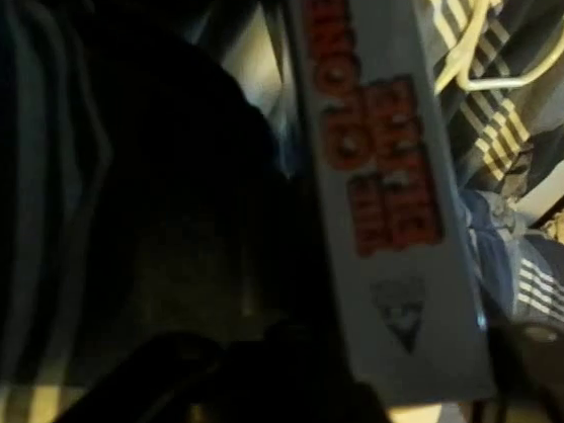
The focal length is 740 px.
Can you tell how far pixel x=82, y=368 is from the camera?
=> 5.3 in
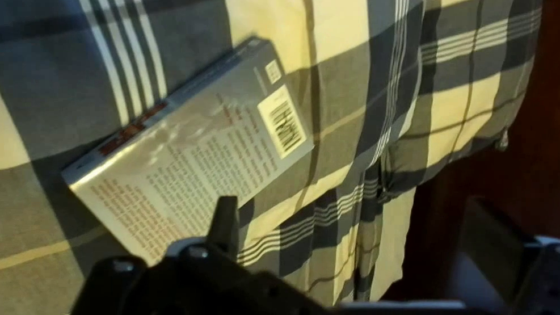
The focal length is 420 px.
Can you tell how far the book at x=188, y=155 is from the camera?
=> 12.5 in
